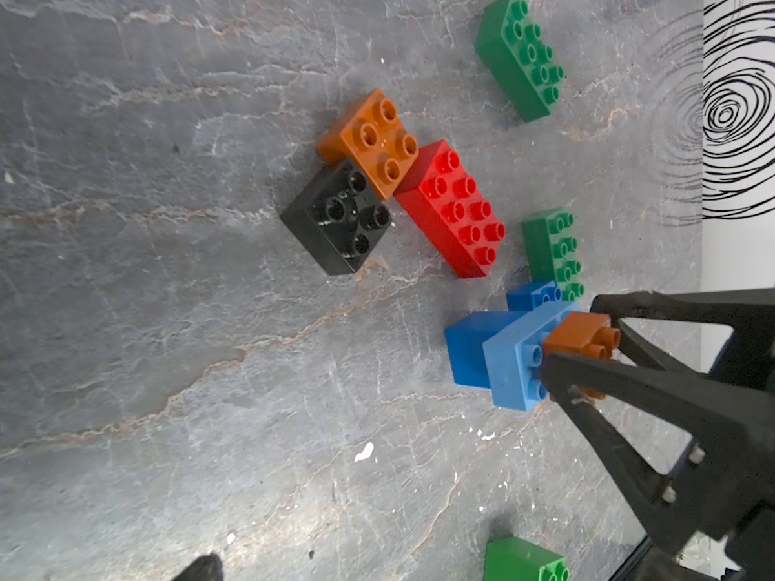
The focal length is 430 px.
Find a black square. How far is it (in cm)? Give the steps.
Position in the image: (338, 216)
Endpoints: (306, 248), (374, 190)
Size in pixels = √((374 - 306)² + (248 - 190)²) = 89 px
Real size ≈ 3.6 cm
Depth = focal length × real size / size in pixels = 430 × 3.6 / 89 = 17.4 cm
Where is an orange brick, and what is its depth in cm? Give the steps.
Position in the image: (369, 135)
Endpoints: (341, 118), (412, 164)
Size in pixels = √((412 - 341)² + (164 - 118)²) = 85 px
Real size ≈ 3.6 cm
Depth = focal length × real size / size in pixels = 430 × 3.6 / 85 = 18.2 cm
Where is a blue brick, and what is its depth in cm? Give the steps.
Position in the image: (537, 288)
Endpoints: (508, 303), (557, 287)
Size in pixels = √((557 - 508)² + (303 - 287)²) = 52 px
Real size ≈ 3.5 cm
Depth = focal length × real size / size in pixels = 430 × 3.5 / 52 = 28.9 cm
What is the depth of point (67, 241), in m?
0.126
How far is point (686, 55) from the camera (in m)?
0.576
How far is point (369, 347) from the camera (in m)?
0.207
